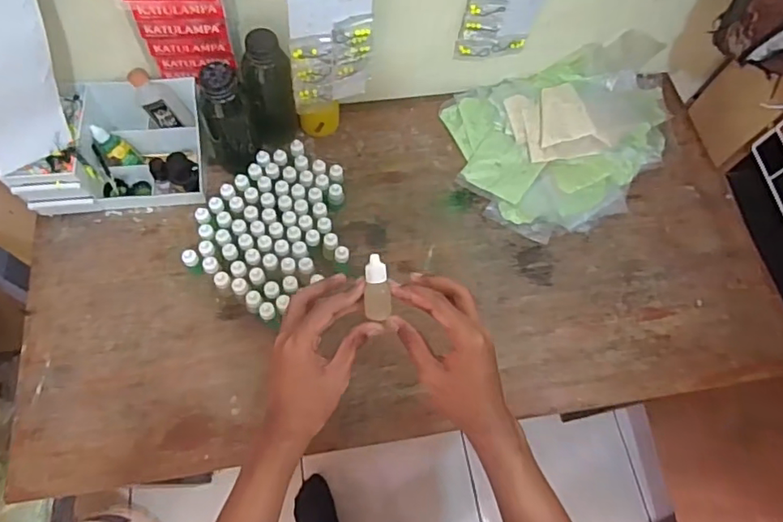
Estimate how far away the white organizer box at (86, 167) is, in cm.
73.8
